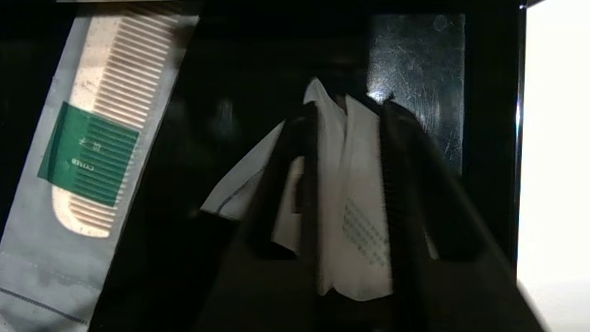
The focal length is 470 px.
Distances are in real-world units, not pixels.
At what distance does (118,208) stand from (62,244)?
0.080ft

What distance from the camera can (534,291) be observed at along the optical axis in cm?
28.6

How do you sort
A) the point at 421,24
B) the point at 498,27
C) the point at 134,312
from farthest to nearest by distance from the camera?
the point at 134,312 > the point at 421,24 > the point at 498,27

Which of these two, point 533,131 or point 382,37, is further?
point 533,131

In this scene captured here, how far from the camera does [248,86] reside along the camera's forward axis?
0.158 metres

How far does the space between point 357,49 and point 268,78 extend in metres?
0.031

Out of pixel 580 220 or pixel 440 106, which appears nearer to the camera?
pixel 440 106

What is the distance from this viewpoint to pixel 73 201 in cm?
16.4

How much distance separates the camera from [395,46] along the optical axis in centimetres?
15.2

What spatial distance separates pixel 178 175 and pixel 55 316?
0.069 metres

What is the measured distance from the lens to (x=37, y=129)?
16.2 cm

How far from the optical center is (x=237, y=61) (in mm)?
156

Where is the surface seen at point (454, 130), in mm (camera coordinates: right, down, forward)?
(54, -12, 156)

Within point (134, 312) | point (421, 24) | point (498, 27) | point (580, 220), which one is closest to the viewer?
point (498, 27)

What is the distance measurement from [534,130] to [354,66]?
0.198 metres

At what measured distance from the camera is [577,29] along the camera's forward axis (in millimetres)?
298

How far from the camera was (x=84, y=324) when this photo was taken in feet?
0.573

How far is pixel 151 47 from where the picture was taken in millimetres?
154

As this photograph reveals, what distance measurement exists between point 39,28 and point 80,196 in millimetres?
59

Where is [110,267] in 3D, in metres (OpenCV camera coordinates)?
(-0.065, 0.036, 0.171)

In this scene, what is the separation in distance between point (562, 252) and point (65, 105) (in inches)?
11.46

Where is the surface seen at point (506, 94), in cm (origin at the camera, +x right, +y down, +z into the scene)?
(5.9, -2.0, 12.8)

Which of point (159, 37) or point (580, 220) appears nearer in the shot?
point (159, 37)
